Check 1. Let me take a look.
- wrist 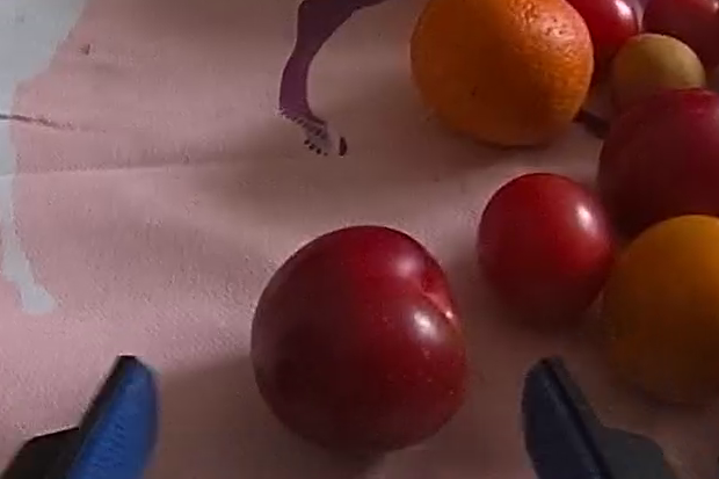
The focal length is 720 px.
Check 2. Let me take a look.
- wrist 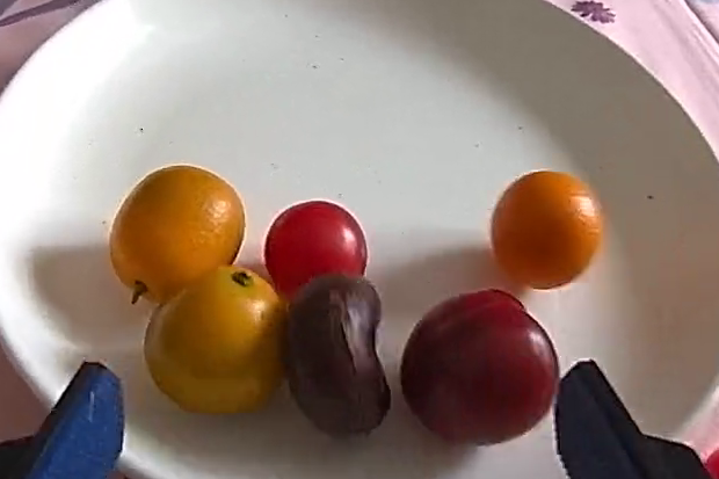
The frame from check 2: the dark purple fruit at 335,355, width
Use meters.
0.022
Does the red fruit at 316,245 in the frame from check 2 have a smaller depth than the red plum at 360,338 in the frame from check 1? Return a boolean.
false
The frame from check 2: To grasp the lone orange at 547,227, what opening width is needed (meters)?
0.036
